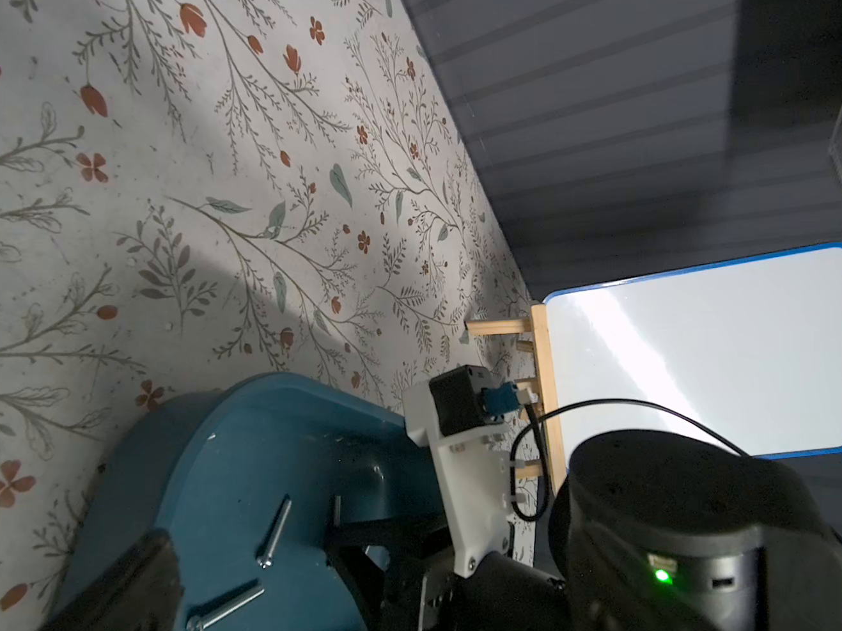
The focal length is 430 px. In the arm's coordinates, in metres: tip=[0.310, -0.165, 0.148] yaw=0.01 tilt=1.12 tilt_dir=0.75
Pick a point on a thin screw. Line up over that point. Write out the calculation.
Thin screw: at (201, 621)
Going straight down, the gripper lands at: (106, 487)
Gap right in the image: about 0.053 m
Gap up in the image: about -0.065 m
Image right, in the arm's axes = (cos(yaw), sin(yaw)) = (cos(0.01), sin(0.01)) = (1.000, 0.010)
Image up, in the arm's axes = (-sin(yaw), cos(yaw)) = (-0.010, 1.000)
Move = gap right * image right + gap up * image up = 0.053 * (1.000, 0.010) + (-0.065) * (-0.010, 1.000) = (0.054, -0.064) m
Goal = tip + move = (0.310, -0.165) + (0.054, -0.064) = (0.364, -0.229) m
Length of the move = sqrt(0.054^2 + (-0.064)^2) = 0.084 m
Lined up to begin with (within 0.02 m)? 0.084 >= 0.02, so no
